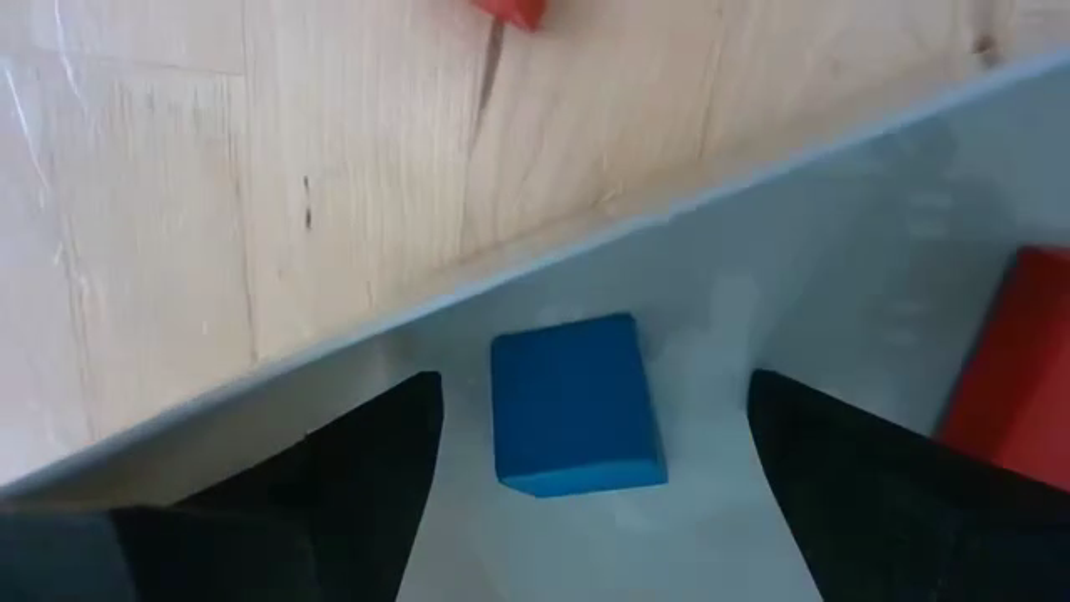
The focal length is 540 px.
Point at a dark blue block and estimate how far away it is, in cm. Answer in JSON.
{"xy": [572, 408], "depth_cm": 11.4}
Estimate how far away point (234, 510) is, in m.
0.057
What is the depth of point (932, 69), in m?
0.110
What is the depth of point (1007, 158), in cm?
11.2
